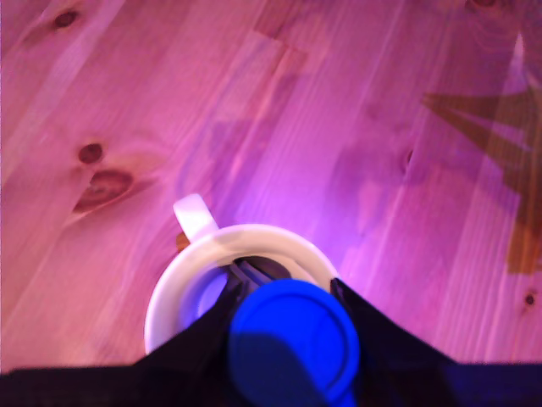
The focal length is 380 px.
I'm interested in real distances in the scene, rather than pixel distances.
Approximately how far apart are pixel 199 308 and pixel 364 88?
0.614 feet

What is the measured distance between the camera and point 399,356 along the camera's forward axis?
78 millimetres

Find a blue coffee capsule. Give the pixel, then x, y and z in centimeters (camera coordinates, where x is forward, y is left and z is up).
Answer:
(294, 341), at (8.6, -0.5, -3.0)

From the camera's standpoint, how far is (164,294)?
0.157 metres

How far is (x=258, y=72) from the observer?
272 mm

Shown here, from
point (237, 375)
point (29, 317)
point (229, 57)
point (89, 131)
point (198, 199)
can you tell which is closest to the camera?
point (237, 375)

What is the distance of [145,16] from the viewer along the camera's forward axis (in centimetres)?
27.8

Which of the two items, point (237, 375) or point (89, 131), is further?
point (89, 131)

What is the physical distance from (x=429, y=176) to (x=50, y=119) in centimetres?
25.5

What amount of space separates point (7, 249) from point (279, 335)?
0.213 metres

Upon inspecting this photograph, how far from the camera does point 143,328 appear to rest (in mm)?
222

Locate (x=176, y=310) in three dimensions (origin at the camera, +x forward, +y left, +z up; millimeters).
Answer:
(180, 46, -49)

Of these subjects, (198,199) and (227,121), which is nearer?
(198,199)

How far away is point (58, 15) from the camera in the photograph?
10.75 inches

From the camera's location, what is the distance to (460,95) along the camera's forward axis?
0.914 ft

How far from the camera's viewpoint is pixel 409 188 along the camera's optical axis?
0.256 metres

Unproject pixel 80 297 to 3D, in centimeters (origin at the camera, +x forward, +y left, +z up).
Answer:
(22.4, 11.3, -5.3)

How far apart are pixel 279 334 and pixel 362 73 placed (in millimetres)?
237
